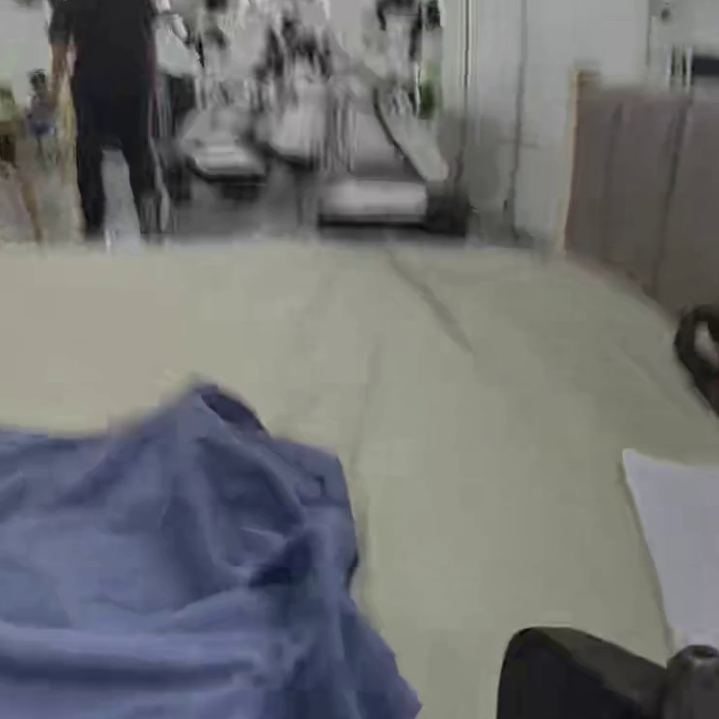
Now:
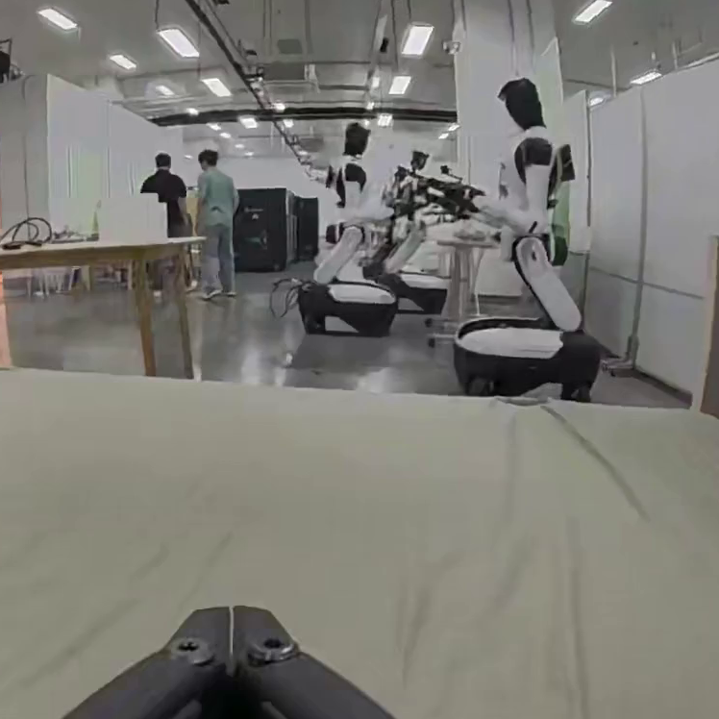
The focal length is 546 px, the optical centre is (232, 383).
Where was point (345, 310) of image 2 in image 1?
[211, 181]
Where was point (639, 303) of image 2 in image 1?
[516, 163]
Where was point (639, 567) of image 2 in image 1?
[454, 410]
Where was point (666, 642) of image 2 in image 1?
[478, 503]
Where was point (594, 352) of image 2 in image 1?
[460, 205]
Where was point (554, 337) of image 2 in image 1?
[418, 190]
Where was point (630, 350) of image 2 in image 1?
[507, 210]
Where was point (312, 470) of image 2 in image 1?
[88, 321]
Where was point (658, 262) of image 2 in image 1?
[537, 122]
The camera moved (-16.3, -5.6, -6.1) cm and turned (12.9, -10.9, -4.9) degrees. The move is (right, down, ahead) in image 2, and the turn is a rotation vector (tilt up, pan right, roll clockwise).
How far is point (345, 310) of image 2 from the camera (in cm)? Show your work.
Match in image 1: (211, 181)
Lens distortion: too large to triangulate
Estimated depth ≈ 381.6 cm
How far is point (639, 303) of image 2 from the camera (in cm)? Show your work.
Match in image 1: (516, 163)
Lens distortion: too large to triangulate
Estimated depth ≈ 270.3 cm
